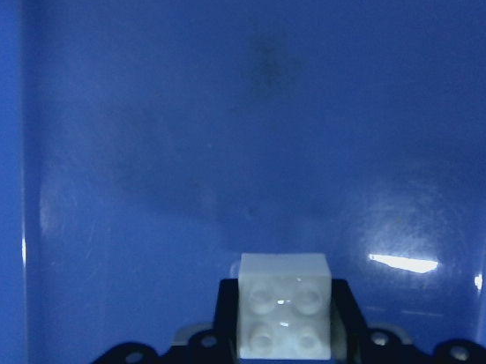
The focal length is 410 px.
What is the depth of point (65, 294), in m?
0.20
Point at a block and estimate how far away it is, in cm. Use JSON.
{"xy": [285, 288], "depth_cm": 13.7}
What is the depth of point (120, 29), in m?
0.18
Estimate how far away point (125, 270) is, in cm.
19.6
